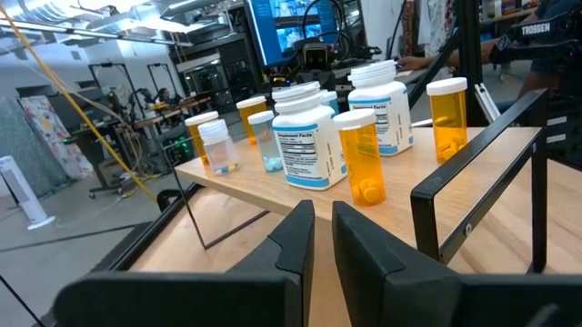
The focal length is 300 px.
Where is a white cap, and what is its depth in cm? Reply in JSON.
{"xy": [441, 87], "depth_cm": 21.2}
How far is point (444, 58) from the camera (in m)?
0.69
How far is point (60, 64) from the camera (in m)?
4.18
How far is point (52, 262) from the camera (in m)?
2.65
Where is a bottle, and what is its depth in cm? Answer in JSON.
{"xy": [378, 94], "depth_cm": 26.0}
